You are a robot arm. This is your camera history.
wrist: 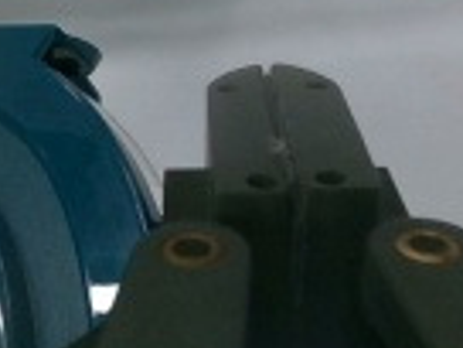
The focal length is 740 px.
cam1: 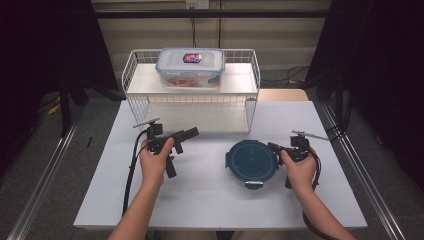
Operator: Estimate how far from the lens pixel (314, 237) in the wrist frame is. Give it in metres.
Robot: 0.083 m.
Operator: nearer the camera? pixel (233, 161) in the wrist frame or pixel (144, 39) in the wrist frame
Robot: Pixel (233, 161) in the wrist frame.
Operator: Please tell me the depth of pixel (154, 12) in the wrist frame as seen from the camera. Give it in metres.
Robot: 0.203 m.
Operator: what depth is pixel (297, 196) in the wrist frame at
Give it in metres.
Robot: 0.083 m.
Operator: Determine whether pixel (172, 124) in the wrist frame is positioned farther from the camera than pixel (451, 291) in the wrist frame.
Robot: Yep.
